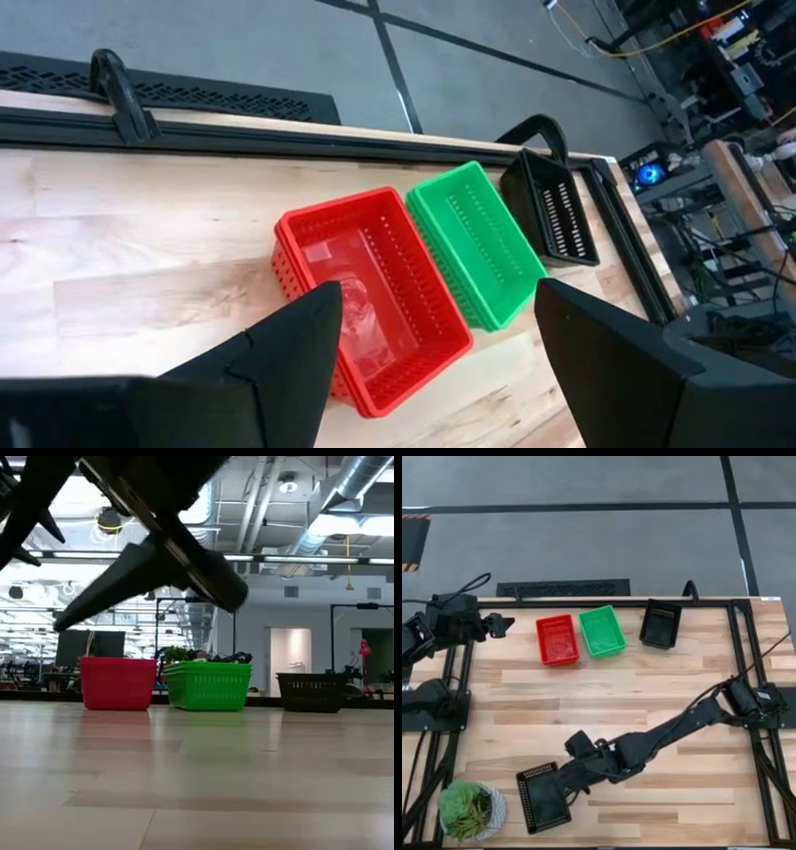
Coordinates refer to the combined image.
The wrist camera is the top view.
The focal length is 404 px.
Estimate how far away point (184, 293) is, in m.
0.29
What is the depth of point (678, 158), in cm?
214.9
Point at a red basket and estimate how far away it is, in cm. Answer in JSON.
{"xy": [373, 292], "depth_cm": 37.0}
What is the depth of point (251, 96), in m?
0.73
